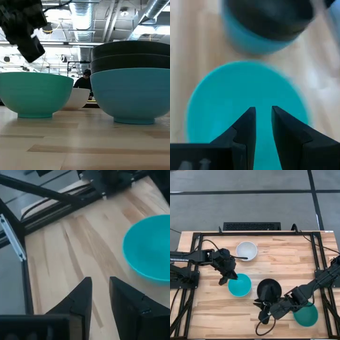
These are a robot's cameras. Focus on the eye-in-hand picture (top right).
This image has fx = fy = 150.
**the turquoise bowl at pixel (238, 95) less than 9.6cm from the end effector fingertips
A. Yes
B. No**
B

